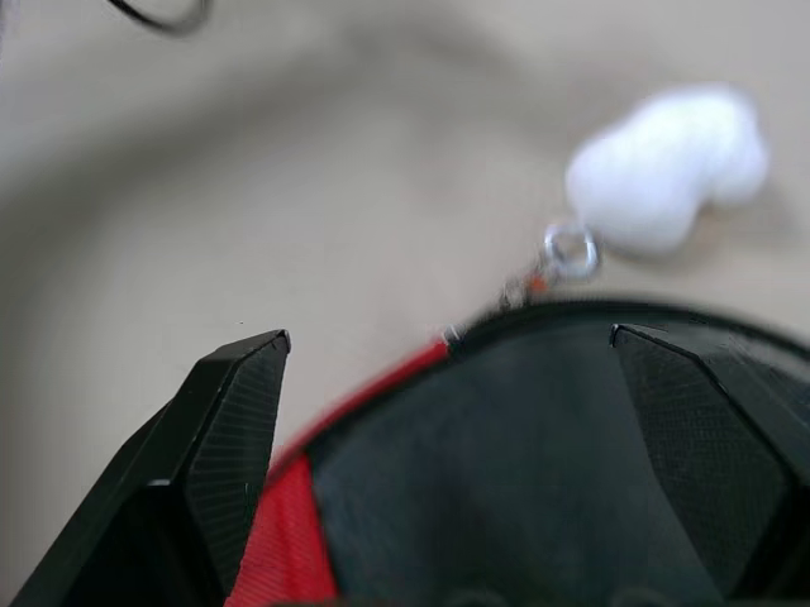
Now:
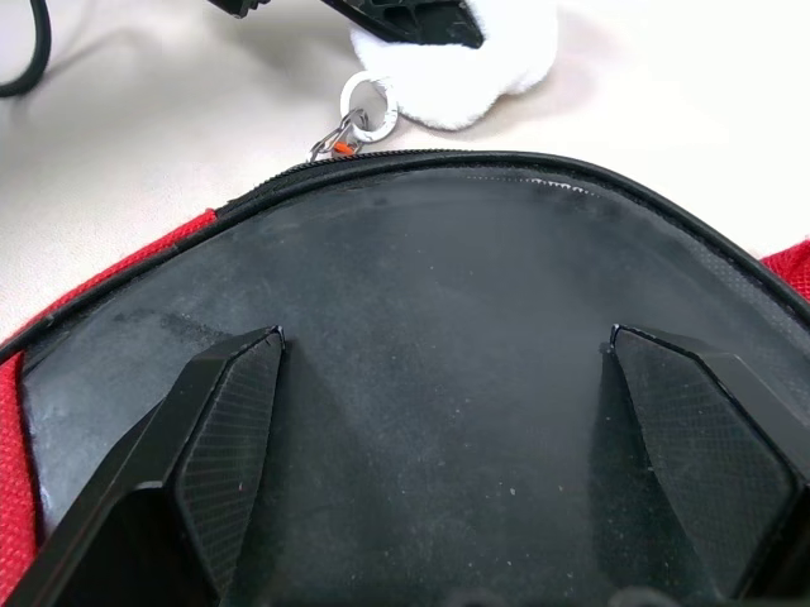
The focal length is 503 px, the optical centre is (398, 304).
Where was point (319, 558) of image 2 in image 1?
out of view
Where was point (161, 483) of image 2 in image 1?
on the gripper
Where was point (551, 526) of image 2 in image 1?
out of view
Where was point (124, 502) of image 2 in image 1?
on the gripper
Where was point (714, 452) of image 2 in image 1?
on the gripper
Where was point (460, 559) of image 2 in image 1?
out of view
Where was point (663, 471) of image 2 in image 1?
on the gripper
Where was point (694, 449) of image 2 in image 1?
on the gripper
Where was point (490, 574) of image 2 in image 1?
out of view
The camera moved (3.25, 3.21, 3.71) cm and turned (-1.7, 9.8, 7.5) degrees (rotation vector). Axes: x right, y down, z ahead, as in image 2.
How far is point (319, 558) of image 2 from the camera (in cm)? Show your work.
Same point in image 1: out of view, so can't triangulate
Estimated depth ≈ 8.4 cm
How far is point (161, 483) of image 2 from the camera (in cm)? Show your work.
Same point in image 1: it moves with the camera, so can't triangulate
Estimated depth ≈ 5.7 cm
